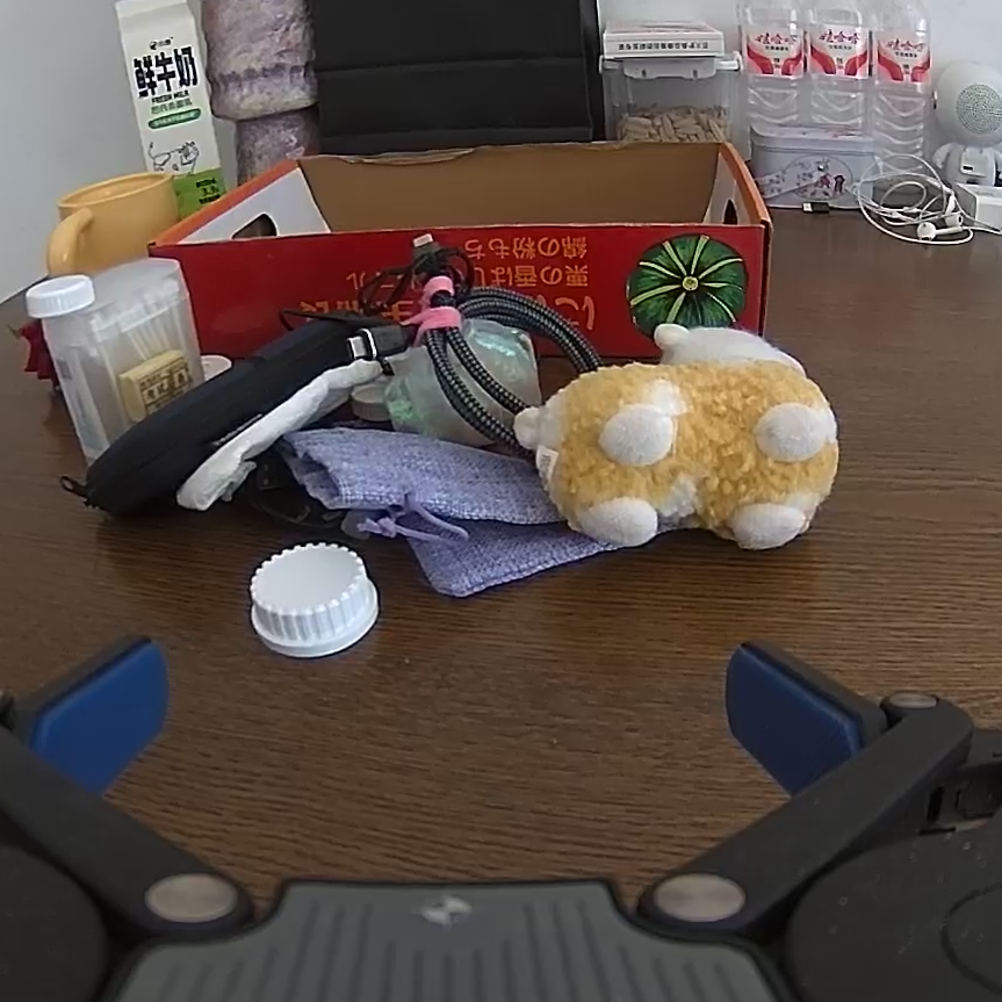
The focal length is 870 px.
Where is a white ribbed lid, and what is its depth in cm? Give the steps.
Pixel: (316, 603)
Edge pixels: (251, 621), (371, 581)
Apparent span = sqrt((371 - 251)^2 + (621 - 581)^2) = 126 px
Real span ≈ 4.1 cm
Distance = focal length * real span / apparent span = 870 * 4.1 / 126 = 28.3 cm
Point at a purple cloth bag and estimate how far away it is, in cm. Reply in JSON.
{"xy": [449, 510], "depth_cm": 28.0}
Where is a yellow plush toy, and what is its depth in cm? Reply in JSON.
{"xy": [693, 452], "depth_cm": 26.3}
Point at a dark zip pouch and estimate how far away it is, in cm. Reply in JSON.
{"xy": [206, 434], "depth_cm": 31.3}
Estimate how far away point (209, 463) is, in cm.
29.6
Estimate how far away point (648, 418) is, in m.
0.258
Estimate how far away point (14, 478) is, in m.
0.383
